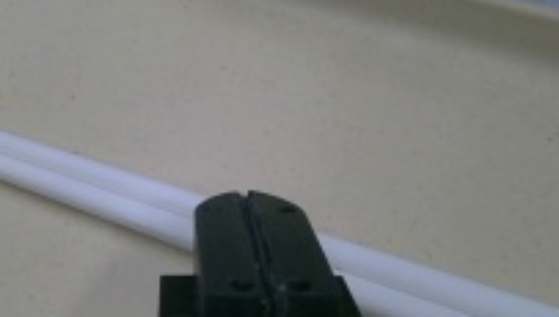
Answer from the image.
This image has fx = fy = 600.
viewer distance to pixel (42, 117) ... 4.9 inches
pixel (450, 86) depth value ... 5.4 inches
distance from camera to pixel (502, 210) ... 4.8 inches
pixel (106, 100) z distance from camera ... 5.0 inches
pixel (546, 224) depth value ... 4.8 inches
